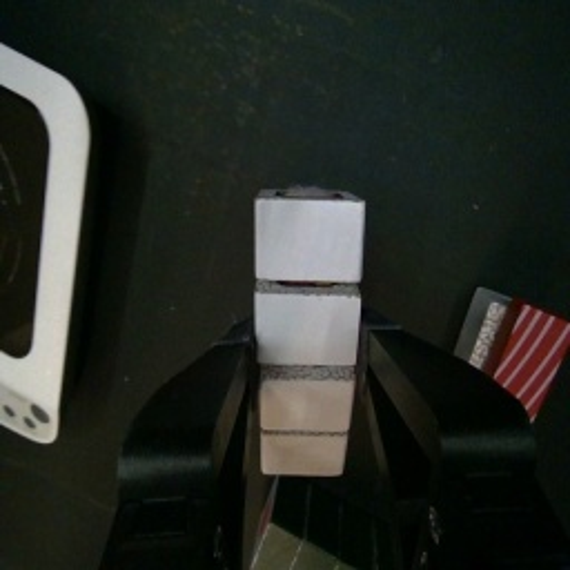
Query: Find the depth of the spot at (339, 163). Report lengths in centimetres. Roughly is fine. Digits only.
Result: 20
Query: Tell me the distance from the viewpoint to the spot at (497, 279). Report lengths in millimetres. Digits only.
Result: 196
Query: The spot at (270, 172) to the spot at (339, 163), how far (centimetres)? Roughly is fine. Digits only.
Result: 4
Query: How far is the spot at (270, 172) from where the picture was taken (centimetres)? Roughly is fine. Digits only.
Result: 20
